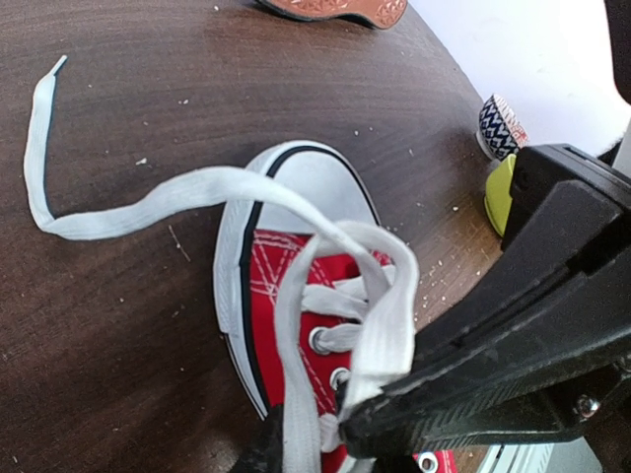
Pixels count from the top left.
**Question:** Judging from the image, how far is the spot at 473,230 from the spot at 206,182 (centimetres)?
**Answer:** I'd say 28.9 cm.

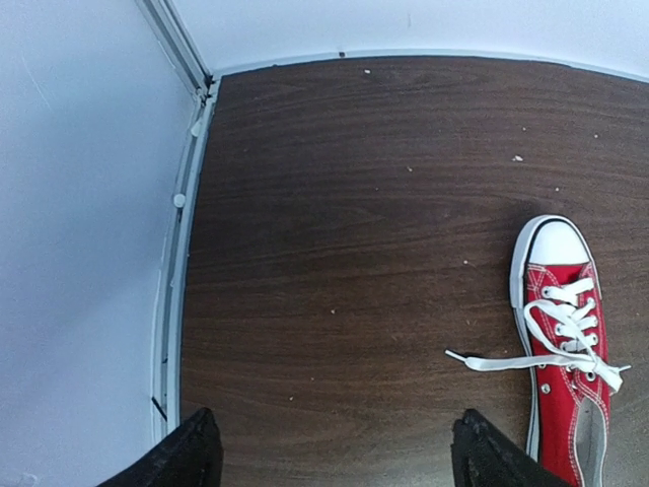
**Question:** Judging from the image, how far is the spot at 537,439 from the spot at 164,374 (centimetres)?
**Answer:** I'd say 37.2 cm.

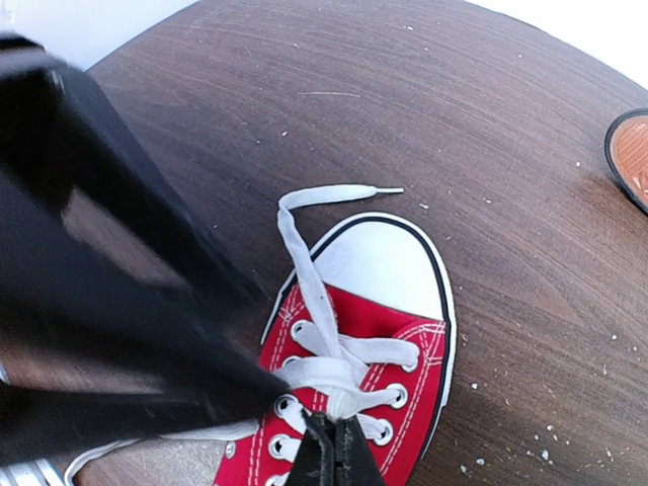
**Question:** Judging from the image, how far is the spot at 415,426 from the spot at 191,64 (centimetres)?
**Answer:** I'd say 39.2 cm.

